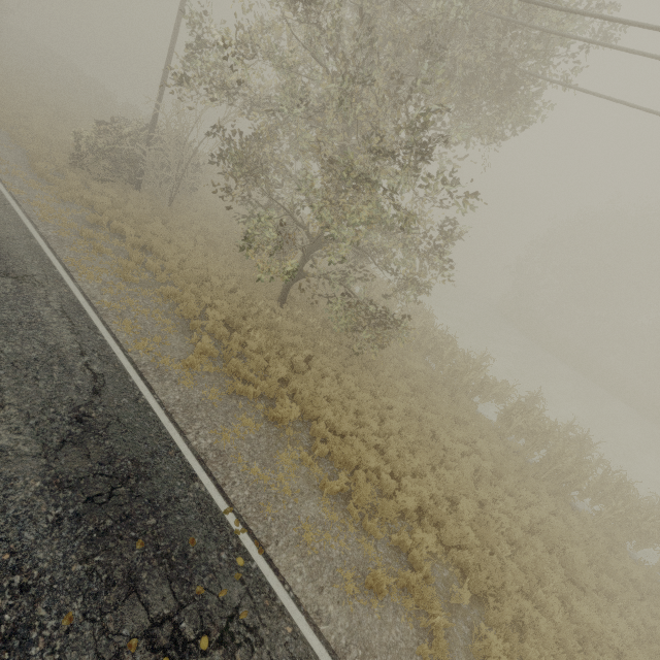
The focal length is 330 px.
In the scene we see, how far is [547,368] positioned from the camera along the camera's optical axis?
28656 millimetres

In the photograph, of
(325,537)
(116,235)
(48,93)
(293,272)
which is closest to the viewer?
(325,537)

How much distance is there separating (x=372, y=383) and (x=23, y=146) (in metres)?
20.9

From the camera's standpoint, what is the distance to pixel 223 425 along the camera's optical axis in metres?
8.32

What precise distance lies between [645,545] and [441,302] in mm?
21798

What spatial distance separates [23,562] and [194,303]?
8.20 m

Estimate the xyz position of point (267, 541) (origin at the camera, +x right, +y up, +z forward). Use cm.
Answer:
(-123, -417, 649)

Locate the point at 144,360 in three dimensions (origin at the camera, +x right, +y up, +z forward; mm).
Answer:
(-4978, -818, 8875)

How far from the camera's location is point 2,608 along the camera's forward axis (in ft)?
13.7

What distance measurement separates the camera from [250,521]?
6.66 m

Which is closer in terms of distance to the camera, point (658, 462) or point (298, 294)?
point (298, 294)

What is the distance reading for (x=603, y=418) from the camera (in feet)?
81.2

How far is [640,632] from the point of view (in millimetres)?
8320

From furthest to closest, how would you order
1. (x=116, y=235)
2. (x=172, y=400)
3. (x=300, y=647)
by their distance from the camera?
(x=116, y=235) > (x=172, y=400) > (x=300, y=647)

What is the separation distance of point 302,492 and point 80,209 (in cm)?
1483

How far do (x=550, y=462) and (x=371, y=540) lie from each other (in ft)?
30.6

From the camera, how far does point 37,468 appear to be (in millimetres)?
5578

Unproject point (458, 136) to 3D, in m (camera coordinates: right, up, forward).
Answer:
(2.46, 3.71, 6.33)

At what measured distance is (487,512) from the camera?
10141 mm

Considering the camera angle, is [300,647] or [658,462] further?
[658,462]

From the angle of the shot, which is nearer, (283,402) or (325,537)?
(325,537)
